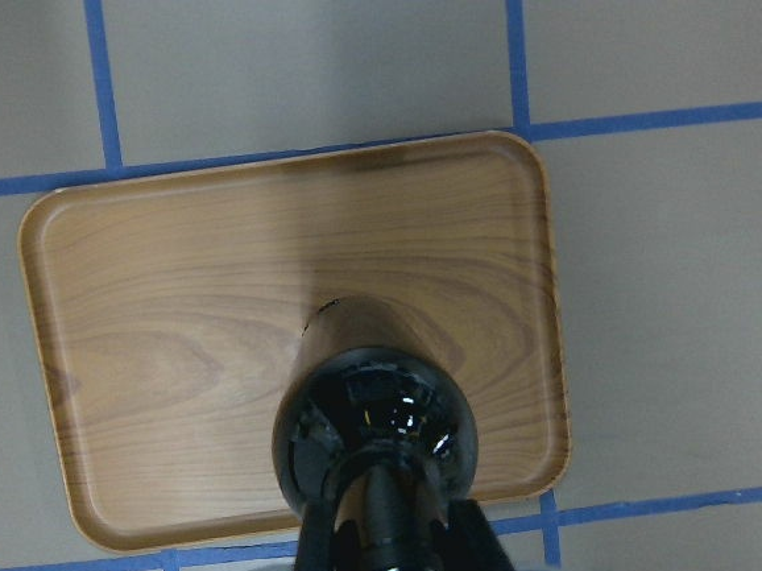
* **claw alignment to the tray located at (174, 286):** Left by 0.114 metres; up by 0.055 metres
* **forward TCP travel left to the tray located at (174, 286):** 0.212 metres
